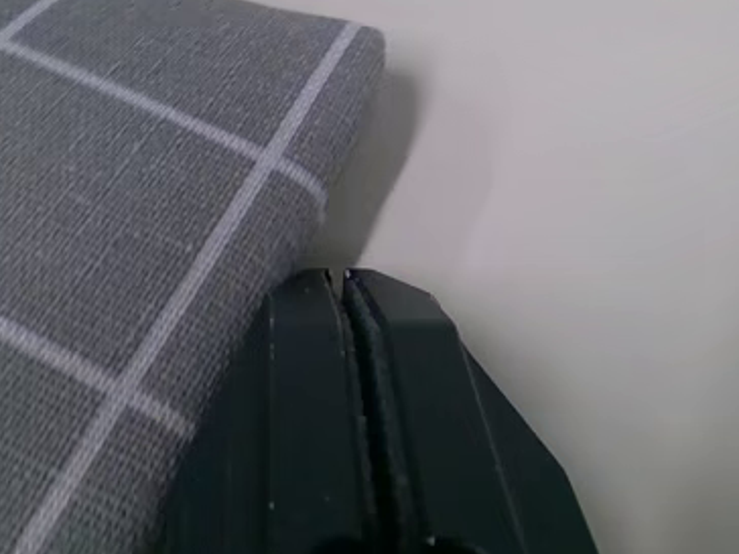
how far between the point at (336, 191) and the point at (425, 469)
Give it in inches.
Answer: 2.2
does the camera sit more than 1 in from the point at (352, 313)
(Y/N)
Answer: Y
Are the camera and the point at (425, 469) separated by more than 1 in? (Y/N)
Answer: Y
I need to know which of the point at (173, 242) and the point at (344, 238) is farther from the camera.
Answer: point at (344, 238)
